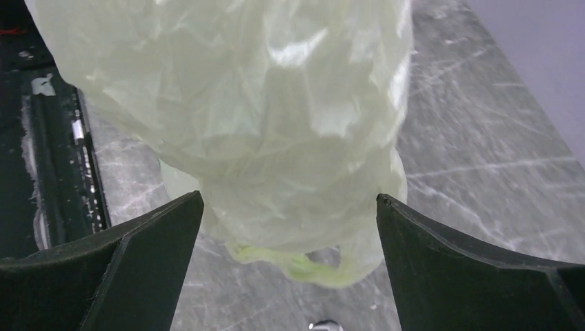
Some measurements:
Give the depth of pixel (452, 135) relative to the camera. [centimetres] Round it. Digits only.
48
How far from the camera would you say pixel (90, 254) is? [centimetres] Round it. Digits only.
7
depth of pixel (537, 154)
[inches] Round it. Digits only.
19
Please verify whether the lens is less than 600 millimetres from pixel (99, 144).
Yes.
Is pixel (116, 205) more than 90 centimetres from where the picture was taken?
No.
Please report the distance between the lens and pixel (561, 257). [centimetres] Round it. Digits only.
44
